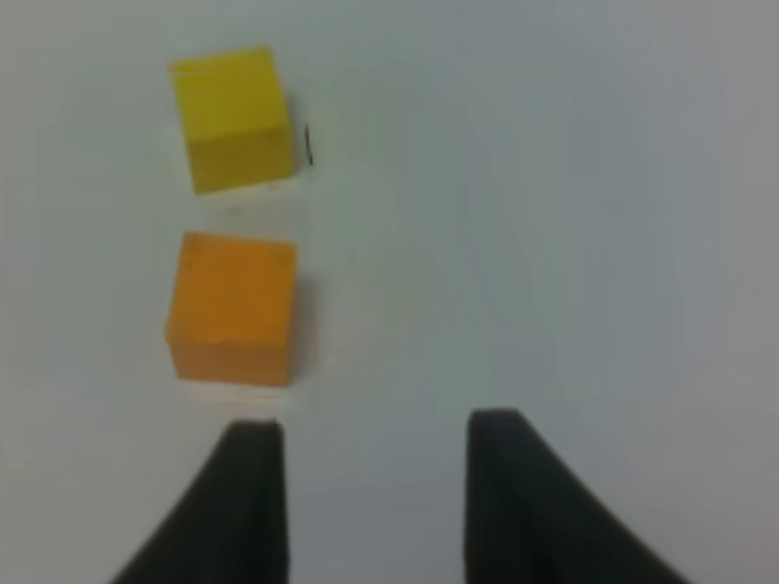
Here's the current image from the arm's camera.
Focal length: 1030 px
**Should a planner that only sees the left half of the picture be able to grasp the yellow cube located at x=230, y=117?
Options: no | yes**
yes

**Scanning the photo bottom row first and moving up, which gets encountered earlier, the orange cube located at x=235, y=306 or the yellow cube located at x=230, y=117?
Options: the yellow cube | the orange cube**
the orange cube

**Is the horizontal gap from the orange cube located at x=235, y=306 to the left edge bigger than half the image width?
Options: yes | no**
no

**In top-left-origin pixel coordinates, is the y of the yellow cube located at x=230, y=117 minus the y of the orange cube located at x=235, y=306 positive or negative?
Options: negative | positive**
negative

